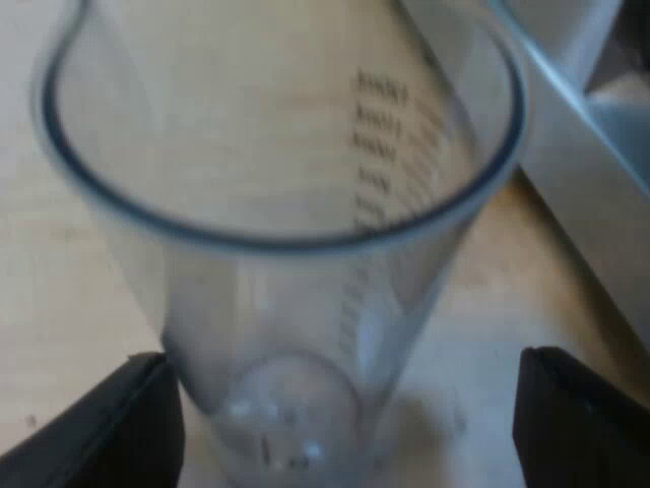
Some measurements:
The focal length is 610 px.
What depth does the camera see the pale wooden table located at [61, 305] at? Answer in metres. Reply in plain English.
0.18 meters from the camera.
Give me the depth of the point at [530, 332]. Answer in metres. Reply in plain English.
0.18 meters or so.
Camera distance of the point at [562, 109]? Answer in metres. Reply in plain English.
0.17 meters from the camera.
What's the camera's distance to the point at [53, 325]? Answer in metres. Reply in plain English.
0.17 meters, roughly.
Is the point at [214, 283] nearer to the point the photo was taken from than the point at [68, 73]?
Yes
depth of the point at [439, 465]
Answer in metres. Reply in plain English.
About 0.16 meters from the camera.
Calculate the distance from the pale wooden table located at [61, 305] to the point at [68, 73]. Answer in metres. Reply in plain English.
Around 0.10 meters.
